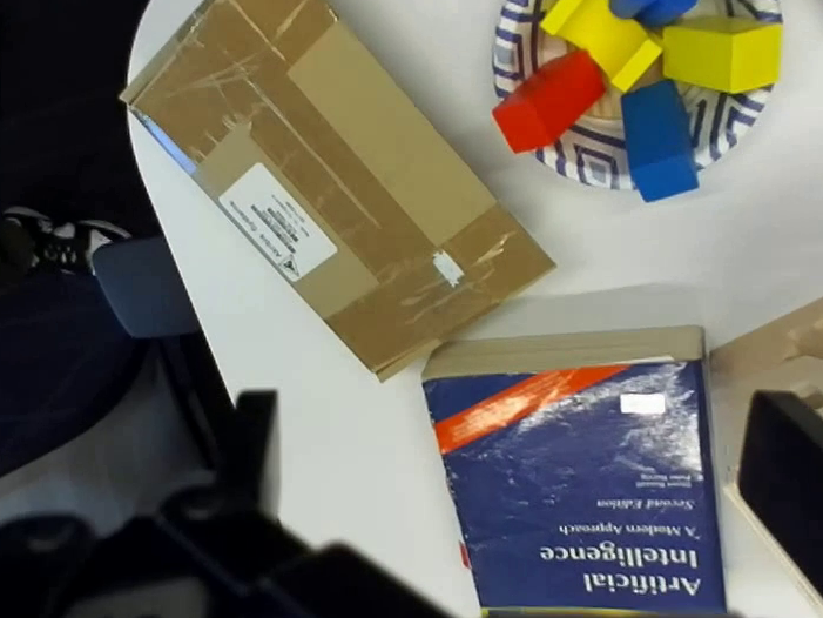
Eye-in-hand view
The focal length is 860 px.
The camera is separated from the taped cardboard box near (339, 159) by 52.8 cm.
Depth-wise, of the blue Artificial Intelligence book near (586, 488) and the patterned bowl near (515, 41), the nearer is the patterned bowl.
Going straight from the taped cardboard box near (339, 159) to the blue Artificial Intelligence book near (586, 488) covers 29.7 cm.
